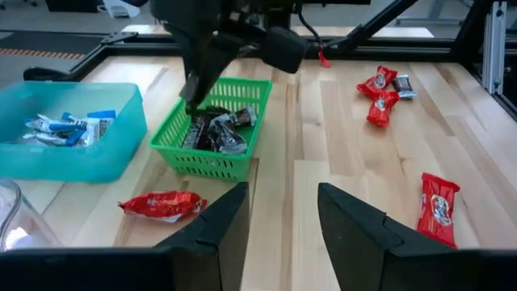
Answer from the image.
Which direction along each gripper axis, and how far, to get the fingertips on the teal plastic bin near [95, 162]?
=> left by 192mm; down by 57mm; forward by 165mm
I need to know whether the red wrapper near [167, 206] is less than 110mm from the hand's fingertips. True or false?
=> false
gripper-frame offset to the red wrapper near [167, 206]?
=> left by 106mm; down by 93mm; forward by 134mm
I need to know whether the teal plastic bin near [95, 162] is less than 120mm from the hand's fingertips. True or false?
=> false
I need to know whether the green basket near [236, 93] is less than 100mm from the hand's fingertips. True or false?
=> false
